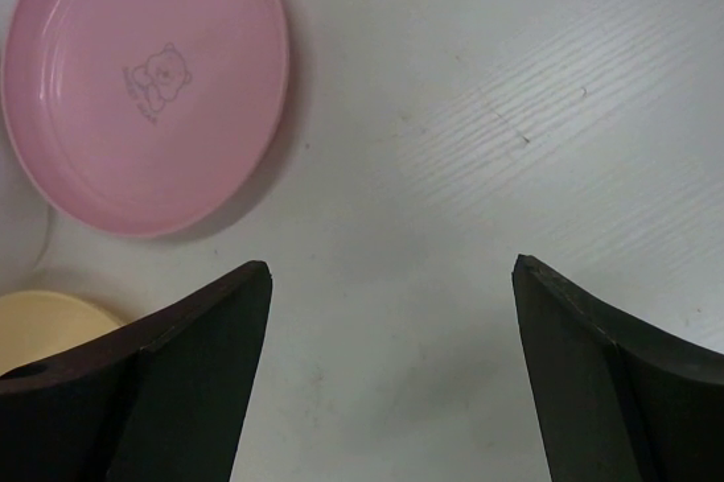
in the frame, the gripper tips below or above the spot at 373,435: Above.
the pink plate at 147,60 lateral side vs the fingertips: Left.
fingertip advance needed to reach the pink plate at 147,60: 198 mm.
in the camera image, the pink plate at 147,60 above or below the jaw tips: Above.
